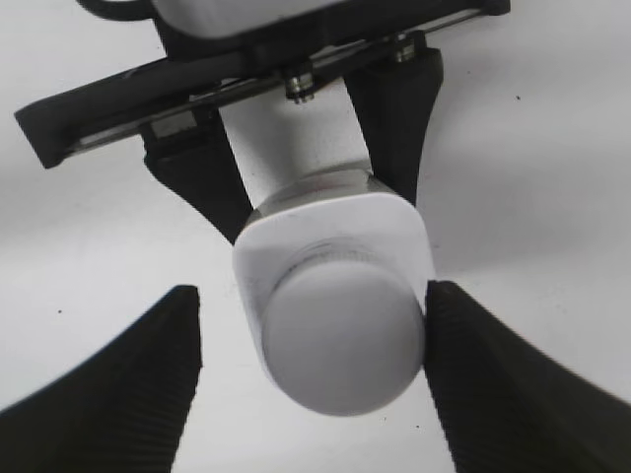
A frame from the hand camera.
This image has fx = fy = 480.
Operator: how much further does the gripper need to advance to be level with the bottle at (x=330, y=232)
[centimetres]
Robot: Still 1.9 cm.
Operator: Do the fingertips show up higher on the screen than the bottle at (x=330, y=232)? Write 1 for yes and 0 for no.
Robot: 0.
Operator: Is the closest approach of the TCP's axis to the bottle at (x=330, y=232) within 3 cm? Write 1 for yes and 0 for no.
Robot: 1
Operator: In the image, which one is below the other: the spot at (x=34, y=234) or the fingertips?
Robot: In the image, the fingertips are below the spot at (x=34, y=234).
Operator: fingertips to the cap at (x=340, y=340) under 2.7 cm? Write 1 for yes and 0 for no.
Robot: 1
